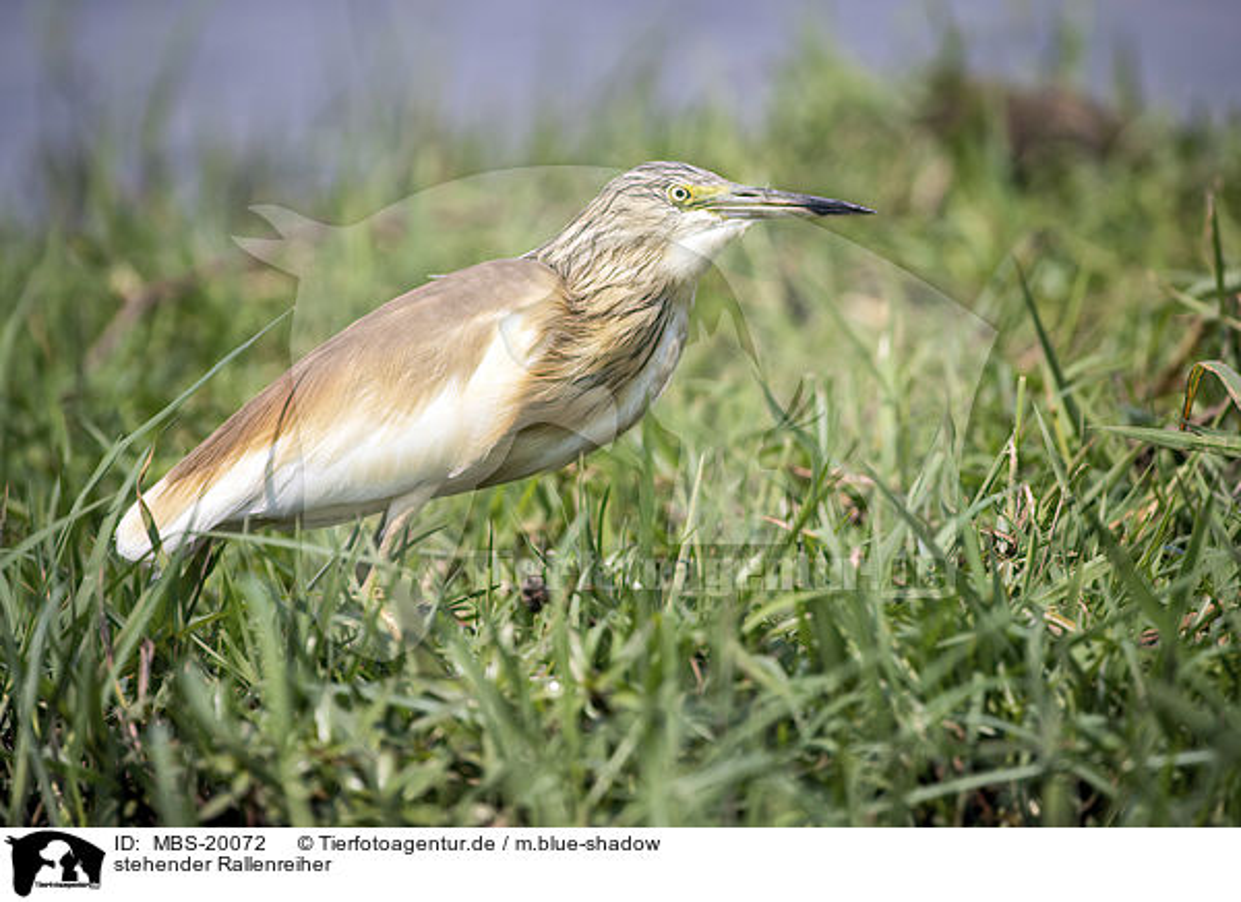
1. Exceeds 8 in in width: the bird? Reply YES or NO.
NO
